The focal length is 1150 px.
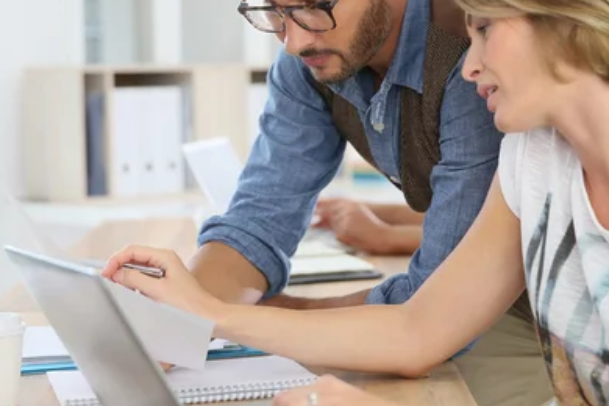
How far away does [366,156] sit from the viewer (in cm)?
189

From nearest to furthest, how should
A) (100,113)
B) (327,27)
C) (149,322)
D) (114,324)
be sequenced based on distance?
(114,324) < (149,322) < (327,27) < (100,113)

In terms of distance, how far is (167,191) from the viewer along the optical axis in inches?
153

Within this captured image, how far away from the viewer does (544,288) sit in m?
1.32

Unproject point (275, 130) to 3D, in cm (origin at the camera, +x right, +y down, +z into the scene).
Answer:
(-5, -12, 185)

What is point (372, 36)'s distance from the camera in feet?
5.30

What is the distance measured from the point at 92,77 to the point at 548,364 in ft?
9.14

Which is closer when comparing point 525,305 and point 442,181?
point 442,181

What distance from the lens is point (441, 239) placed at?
4.87 feet

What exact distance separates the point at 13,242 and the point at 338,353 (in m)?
2.55

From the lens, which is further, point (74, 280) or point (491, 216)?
point (491, 216)

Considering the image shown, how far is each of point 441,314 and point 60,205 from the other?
8.27ft

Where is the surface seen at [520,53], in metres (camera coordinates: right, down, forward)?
(0.23, -0.16, 1.24)

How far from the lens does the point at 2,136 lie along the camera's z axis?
3866mm

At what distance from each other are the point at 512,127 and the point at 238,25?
3.00 m

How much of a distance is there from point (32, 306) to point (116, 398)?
0.70 metres

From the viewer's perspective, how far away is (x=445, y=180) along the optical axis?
1.52m

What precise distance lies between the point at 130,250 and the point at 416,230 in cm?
95

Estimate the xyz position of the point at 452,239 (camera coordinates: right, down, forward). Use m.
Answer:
(0.19, 0.05, 1.48)

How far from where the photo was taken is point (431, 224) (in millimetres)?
1504

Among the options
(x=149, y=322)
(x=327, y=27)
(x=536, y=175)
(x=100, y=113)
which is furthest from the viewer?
(x=100, y=113)

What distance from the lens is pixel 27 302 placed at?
1765mm

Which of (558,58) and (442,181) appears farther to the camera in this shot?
(442,181)
